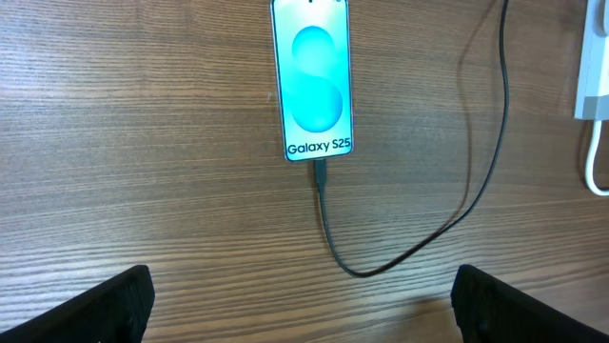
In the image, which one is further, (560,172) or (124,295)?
(560,172)

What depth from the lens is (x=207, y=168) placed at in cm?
28.2

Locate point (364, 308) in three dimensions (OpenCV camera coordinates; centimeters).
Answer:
(7.3, 16.5, 37.4)

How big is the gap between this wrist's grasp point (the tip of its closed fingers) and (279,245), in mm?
231

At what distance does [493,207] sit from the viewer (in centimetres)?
40.0

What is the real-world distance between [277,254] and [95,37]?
0.813 feet

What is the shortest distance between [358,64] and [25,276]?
350 millimetres

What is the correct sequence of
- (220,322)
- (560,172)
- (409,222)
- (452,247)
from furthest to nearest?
(560,172)
(452,247)
(409,222)
(220,322)

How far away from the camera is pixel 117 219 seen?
26.9 cm

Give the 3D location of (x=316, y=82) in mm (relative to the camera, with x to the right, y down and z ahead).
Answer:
(10, -83, 286)

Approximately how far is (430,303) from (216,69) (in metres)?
0.384

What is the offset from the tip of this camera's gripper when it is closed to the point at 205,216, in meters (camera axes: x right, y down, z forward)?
(-0.094, 0.008, 0.196)

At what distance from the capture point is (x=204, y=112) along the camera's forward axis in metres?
0.271

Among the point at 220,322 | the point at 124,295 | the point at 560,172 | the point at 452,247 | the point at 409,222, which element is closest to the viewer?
the point at 124,295

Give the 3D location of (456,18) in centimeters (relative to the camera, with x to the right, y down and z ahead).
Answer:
(15.9, -16.2, 32.2)

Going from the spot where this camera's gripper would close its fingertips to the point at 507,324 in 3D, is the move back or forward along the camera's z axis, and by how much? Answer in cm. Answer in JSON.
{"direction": "back", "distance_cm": 2.5}

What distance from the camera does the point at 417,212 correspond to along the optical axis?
1.197 ft

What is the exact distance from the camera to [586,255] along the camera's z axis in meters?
0.484

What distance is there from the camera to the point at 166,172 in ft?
0.894

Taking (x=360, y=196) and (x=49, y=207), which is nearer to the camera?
(x=49, y=207)

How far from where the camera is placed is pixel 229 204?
11.64 inches

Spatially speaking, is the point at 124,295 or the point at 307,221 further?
the point at 307,221

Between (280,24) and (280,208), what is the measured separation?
0.170 metres

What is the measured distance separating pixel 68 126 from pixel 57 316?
237 mm

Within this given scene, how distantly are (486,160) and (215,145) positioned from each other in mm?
322

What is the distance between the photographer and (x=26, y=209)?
0.247 m

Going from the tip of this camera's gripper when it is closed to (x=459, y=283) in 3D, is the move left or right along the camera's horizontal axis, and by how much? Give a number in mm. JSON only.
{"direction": "right", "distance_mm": 48}
